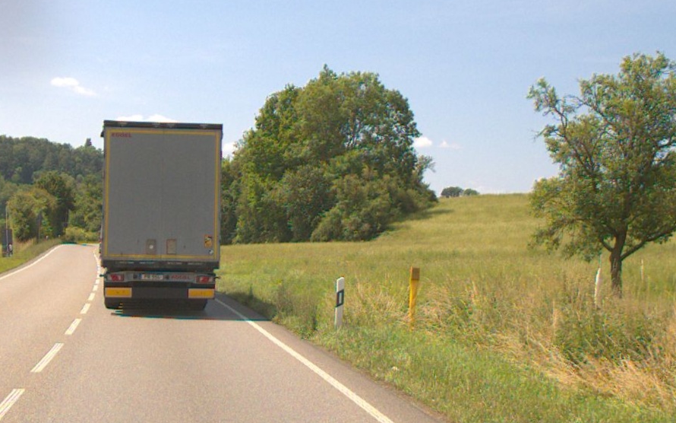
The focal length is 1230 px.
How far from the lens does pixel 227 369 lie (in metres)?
15.2

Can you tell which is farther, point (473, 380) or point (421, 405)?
point (473, 380)

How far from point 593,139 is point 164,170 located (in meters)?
12.0

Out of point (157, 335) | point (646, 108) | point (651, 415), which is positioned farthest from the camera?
point (646, 108)

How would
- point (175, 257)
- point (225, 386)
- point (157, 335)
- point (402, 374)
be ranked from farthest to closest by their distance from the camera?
point (175, 257) > point (157, 335) > point (402, 374) > point (225, 386)

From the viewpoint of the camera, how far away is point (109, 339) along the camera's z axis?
19.2m

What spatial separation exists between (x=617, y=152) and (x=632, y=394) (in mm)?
21568

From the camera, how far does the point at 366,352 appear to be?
1710cm

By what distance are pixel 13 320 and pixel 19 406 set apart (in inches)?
476

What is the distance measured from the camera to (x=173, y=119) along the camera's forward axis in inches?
1002

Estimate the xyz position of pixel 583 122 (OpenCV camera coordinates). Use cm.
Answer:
(637, -219, 3294)

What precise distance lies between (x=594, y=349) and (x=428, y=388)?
175cm

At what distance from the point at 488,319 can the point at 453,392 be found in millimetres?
5175

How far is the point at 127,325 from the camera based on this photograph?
75.0ft

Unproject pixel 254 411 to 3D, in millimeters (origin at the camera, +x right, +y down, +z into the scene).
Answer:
(-789, 1791, 11479)

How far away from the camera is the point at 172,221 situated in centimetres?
2537

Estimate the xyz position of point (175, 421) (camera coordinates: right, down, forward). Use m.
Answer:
(-1.43, 1.76, 10.71)

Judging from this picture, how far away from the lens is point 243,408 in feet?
37.8

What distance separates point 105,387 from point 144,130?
12907mm

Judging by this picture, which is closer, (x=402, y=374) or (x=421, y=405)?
(x=421, y=405)

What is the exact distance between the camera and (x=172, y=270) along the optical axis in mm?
28841

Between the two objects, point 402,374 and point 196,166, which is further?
point 196,166

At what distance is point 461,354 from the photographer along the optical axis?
622 inches
